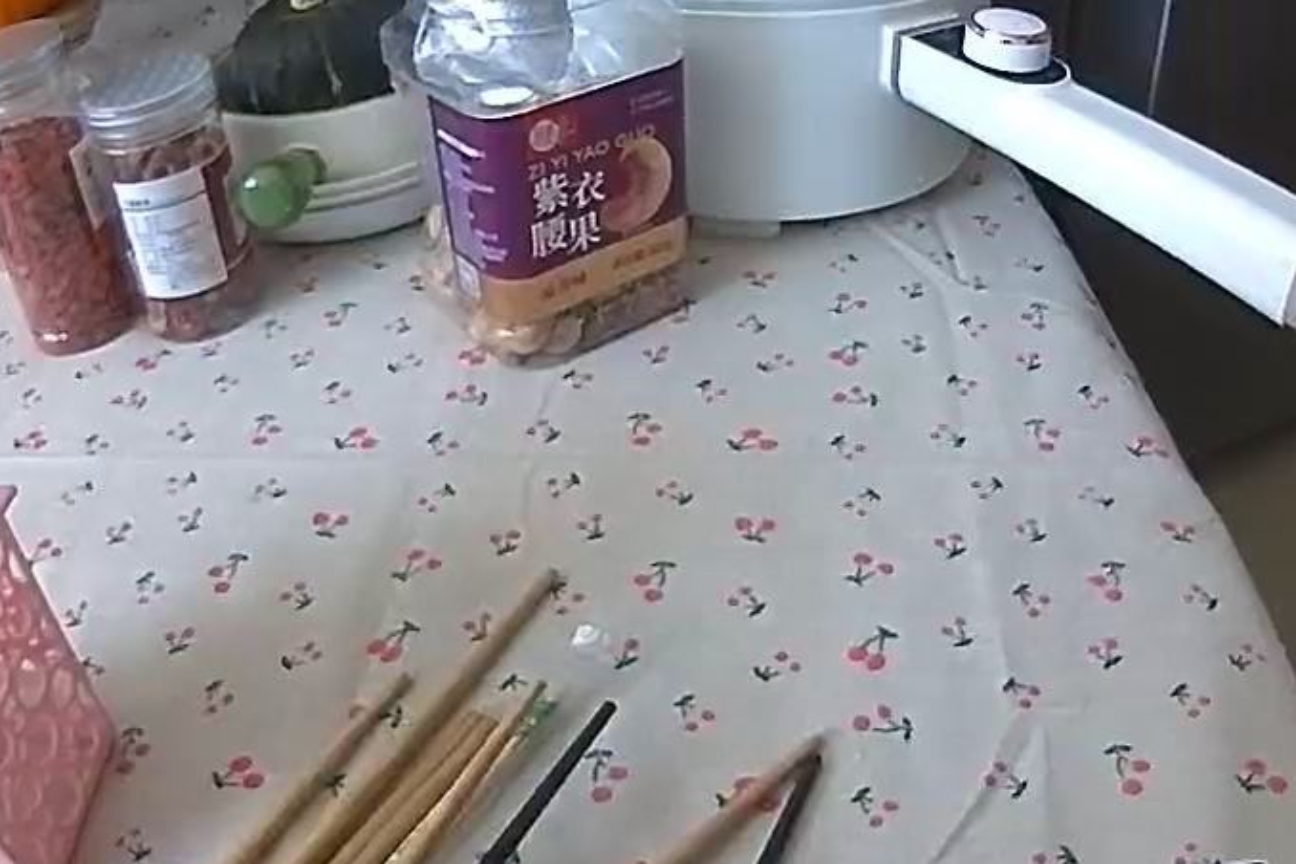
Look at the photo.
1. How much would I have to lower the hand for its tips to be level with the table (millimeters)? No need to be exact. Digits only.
157
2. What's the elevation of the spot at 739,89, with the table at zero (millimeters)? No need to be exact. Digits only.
86
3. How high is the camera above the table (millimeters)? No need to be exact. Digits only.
273
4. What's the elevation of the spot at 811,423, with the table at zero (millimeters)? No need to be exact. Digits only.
0
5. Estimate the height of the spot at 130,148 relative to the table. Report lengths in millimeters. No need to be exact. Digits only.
103
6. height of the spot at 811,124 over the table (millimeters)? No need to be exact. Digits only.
67
